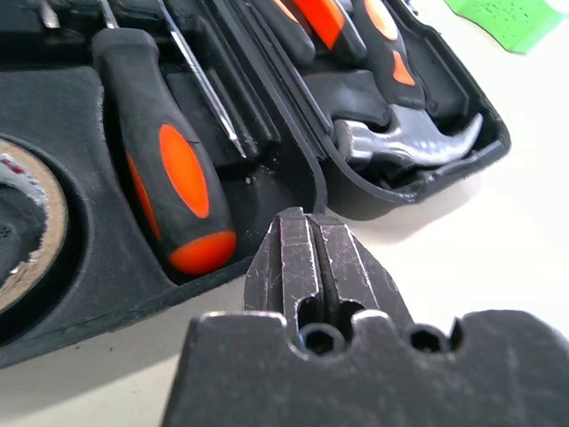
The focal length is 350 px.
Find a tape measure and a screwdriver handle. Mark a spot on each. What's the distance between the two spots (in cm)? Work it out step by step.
Tape measure: at (32, 206), depth ≈ 9.7 cm
Screwdriver handle: at (179, 189), depth ≈ 10.4 cm
Difference across the image ≈ 4.0 cm
Depth difference = 10.4 - 9.7 = 0.7 cm
Distance = sqrt(difference across the image^2 + depth difference^2) = sqrt(4.0^2 + 0.7^2) = 4.1 cm
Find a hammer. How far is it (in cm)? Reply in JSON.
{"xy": [412, 142], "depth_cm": 16.0}
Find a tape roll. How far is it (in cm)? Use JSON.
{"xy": [24, 173], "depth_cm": 9.5}
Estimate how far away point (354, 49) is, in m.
0.176
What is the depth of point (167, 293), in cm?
9.1
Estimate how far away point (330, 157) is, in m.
0.131
